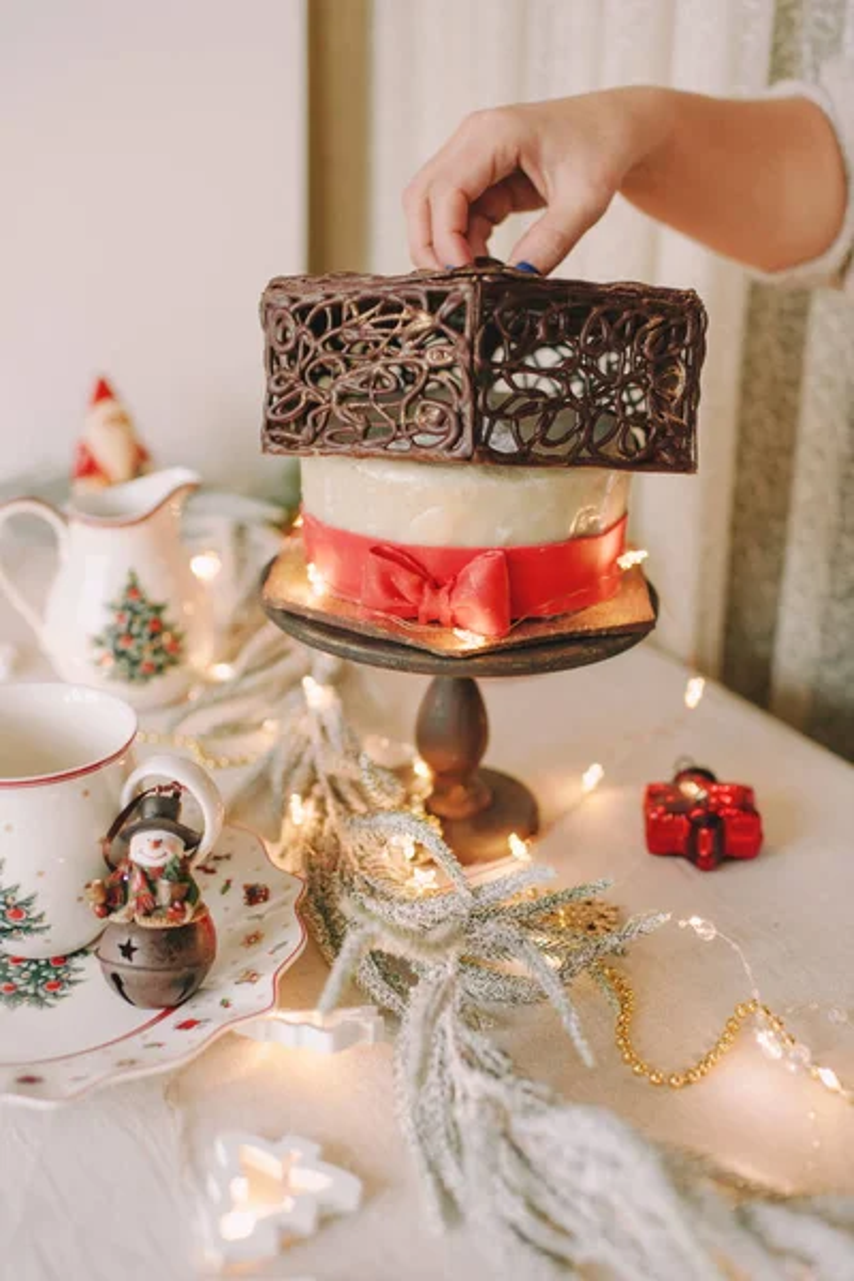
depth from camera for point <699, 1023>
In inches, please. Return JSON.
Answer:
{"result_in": 30.7}
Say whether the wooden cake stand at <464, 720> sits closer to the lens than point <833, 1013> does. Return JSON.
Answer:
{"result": false}
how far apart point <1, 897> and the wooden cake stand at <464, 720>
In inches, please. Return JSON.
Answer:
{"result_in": 10.6}
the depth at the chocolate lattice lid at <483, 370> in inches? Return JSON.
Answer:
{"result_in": 30.4}
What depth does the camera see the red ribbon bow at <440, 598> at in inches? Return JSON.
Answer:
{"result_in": 32.7}
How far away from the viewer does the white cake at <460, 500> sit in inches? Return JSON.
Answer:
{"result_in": 32.3}
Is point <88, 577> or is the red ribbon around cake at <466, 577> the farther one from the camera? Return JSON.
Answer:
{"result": "point <88, 577>"}
